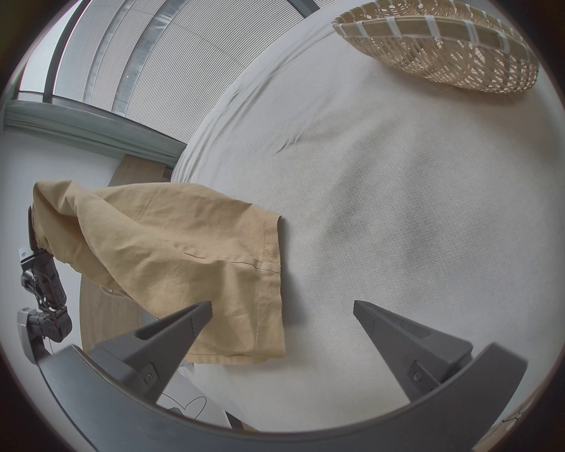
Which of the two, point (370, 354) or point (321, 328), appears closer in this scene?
point (370, 354)

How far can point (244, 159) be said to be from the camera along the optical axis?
11.06 inches

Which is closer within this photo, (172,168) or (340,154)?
(340,154)

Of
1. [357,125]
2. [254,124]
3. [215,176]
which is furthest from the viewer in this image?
[215,176]

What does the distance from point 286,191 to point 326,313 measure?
0.14 meters

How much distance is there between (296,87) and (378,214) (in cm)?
28.1

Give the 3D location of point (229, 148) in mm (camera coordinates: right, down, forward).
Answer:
(-135, -197, 350)

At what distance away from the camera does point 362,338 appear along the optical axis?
0.10m

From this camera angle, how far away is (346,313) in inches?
4.45

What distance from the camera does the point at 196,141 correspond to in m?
0.75

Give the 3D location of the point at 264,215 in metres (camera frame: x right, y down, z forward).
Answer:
(-0.022, -0.014, 0.188)

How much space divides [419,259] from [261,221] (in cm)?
15.8

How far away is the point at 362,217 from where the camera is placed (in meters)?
0.12

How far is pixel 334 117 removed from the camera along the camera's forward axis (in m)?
0.16

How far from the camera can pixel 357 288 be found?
11.2cm

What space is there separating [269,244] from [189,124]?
54.52 inches

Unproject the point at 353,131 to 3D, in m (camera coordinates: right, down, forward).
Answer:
(0.075, -0.100, 0.136)

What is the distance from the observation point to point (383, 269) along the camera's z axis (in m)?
0.10

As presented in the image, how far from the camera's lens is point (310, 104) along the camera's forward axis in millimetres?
191

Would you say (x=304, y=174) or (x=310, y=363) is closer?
(x=310, y=363)

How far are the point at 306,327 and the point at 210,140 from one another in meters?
0.64

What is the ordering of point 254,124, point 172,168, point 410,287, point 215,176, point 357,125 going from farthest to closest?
point 172,168
point 215,176
point 254,124
point 357,125
point 410,287

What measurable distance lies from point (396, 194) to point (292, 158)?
0.442 feet
